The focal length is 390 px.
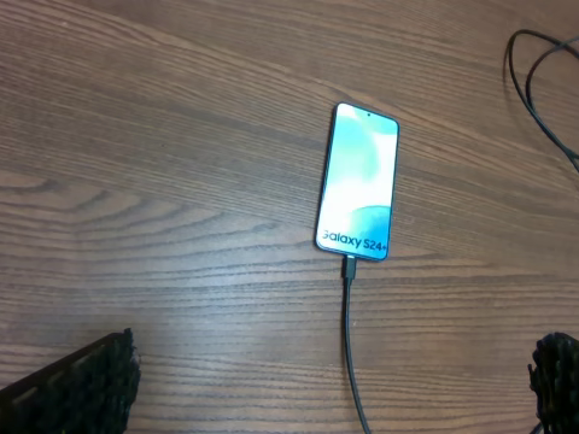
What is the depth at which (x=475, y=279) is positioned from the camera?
0.41m

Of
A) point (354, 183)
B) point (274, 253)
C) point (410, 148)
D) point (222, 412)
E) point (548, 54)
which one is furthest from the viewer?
point (548, 54)

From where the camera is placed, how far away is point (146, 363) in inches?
12.12

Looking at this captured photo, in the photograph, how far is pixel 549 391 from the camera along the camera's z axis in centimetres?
8.4

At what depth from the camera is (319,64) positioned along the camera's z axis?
417 millimetres

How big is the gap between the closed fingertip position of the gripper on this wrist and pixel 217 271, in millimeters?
253

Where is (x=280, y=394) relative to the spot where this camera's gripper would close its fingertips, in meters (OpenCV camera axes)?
(-0.015, 0.115, 0.234)

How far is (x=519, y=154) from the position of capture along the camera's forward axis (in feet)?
1.56

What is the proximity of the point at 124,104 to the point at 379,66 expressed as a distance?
0.27 metres

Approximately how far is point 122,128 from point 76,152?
40mm

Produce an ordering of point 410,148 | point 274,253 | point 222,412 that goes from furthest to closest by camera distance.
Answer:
1. point 410,148
2. point 274,253
3. point 222,412

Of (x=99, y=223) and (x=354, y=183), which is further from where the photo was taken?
(x=354, y=183)

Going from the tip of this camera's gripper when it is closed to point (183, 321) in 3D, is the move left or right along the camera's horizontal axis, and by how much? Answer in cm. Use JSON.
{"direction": "left", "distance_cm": 9.1}

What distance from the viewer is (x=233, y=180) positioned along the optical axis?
360 millimetres

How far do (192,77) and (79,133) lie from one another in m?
0.11

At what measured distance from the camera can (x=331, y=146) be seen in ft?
1.28

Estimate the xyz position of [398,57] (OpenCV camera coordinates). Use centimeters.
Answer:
(12.9, -18.9, 45.3)

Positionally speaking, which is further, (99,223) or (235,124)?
(235,124)

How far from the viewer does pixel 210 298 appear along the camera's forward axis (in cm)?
33.1

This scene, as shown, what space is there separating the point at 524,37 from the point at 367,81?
29.0 cm

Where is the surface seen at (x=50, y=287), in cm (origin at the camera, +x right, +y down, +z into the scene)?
(-17.5, 5.2, 30.3)

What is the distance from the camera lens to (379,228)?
381 mm

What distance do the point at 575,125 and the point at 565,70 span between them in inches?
3.55

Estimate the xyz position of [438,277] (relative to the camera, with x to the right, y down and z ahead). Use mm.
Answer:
(156, 64, 397)

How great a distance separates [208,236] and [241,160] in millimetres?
77

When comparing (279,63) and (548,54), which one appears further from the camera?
(548,54)

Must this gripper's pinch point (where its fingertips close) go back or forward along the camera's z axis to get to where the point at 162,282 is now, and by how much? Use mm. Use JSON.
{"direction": "forward", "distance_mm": 229}
